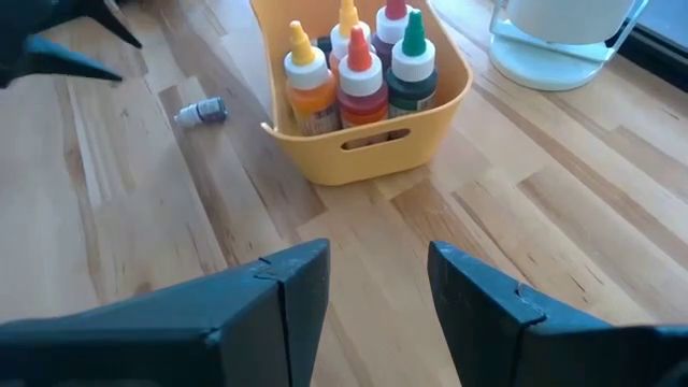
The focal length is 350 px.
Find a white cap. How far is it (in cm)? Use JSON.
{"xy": [412, 68], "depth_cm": 21.9}
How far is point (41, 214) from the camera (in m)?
0.308
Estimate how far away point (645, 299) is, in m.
0.224
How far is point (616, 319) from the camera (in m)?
0.219
